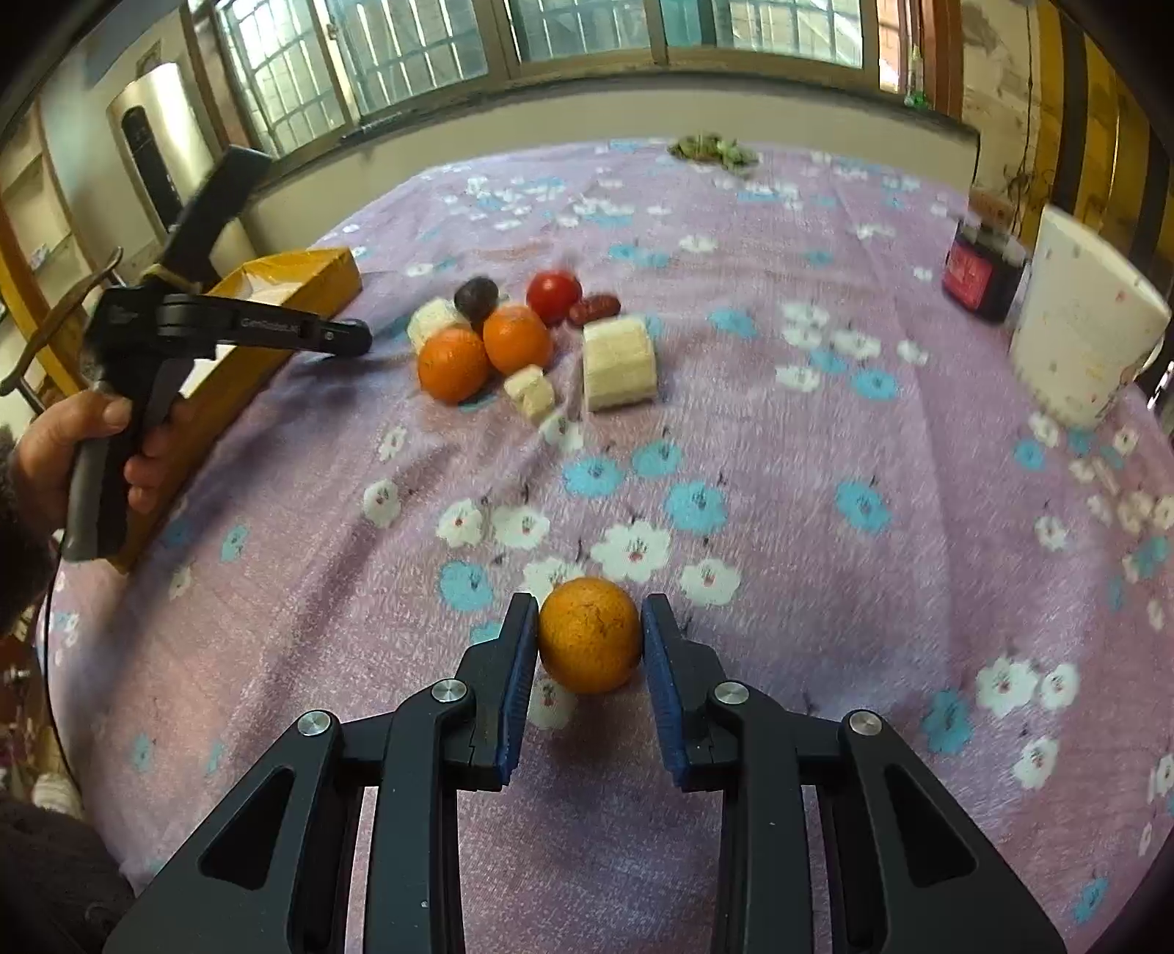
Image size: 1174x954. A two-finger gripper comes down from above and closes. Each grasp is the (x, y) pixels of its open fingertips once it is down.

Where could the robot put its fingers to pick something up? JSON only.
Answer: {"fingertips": [[564, 386], [679, 374]]}

